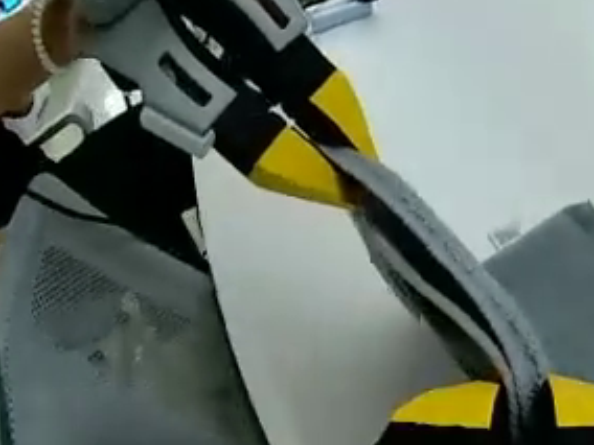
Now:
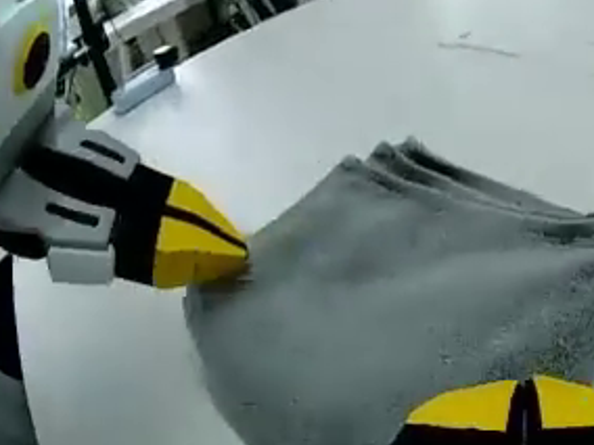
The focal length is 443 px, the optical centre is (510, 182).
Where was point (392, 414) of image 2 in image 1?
hidden
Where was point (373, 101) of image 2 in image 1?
[567, 122]
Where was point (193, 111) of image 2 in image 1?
[395, 64]
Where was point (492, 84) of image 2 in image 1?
out of view
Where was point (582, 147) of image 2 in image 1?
out of view
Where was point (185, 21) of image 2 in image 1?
out of view
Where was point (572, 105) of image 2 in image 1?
out of view
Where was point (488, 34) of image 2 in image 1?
out of view
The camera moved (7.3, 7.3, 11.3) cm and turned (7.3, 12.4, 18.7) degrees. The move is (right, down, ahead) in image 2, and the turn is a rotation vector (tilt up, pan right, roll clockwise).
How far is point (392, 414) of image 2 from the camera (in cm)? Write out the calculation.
Match in image 1: hidden, so can't triangulate
Depth ~ 14.5 cm
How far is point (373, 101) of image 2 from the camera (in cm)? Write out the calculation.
Match in image 1: (567, 122)
Lens distortion: too large to triangulate
Depth ~ 40.9 cm
